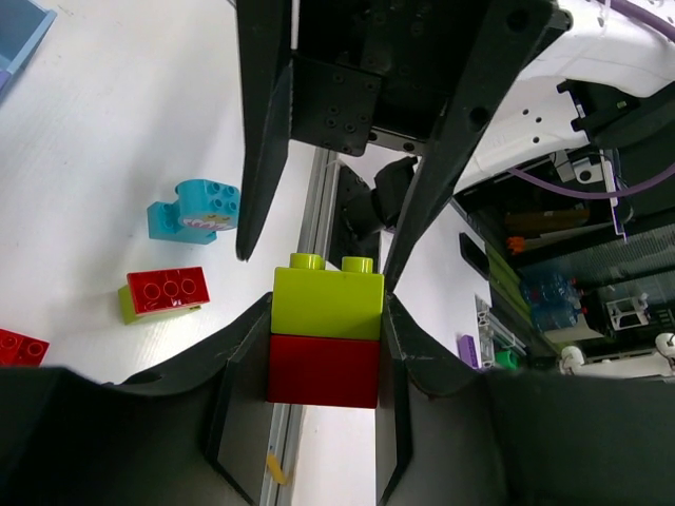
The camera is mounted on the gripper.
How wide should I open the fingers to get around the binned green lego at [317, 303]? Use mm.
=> around 19mm
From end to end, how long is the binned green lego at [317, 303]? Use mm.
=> around 31mm
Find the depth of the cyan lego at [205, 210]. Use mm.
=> around 359mm
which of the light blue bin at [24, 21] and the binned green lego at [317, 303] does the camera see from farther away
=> the light blue bin
